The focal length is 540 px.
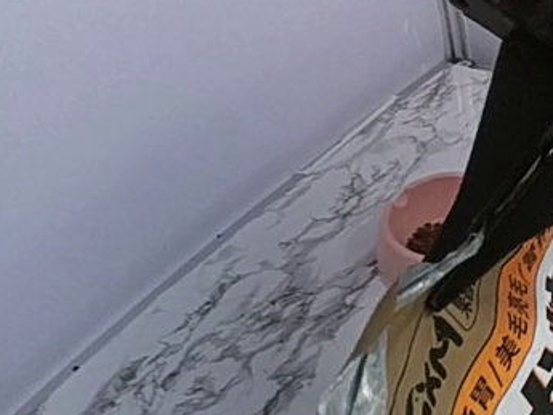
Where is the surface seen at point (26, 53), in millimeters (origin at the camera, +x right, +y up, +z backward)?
(-253, 161, -499)

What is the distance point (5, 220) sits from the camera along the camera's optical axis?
533 mm

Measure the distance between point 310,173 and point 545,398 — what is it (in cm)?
58.3

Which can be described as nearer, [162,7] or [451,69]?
[162,7]

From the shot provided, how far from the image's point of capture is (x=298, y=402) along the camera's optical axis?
0.464 meters

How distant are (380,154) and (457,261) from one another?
594 millimetres

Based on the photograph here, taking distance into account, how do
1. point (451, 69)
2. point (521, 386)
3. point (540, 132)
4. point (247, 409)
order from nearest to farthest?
point (540, 132) < point (521, 386) < point (247, 409) < point (451, 69)

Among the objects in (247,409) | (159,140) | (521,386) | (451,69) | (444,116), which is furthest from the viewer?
(451,69)

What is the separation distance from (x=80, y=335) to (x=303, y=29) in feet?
1.613

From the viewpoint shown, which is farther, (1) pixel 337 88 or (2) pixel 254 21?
(1) pixel 337 88

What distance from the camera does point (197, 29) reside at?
0.615m

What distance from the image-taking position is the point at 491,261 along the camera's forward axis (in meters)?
0.138

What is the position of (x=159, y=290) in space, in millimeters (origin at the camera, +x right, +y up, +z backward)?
(-145, -101, -652)

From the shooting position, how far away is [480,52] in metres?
0.883

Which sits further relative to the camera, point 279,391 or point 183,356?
point 183,356

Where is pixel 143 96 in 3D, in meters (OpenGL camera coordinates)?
(-0.151, 0.128, -0.599)

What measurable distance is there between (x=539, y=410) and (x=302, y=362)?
350 mm

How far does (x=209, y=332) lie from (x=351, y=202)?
23.6 cm

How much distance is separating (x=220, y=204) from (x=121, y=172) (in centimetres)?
15.3

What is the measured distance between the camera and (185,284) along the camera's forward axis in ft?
2.116

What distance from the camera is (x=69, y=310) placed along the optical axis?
2.000ft

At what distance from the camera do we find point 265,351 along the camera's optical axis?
20.60 inches

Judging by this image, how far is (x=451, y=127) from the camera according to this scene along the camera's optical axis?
72.2 centimetres
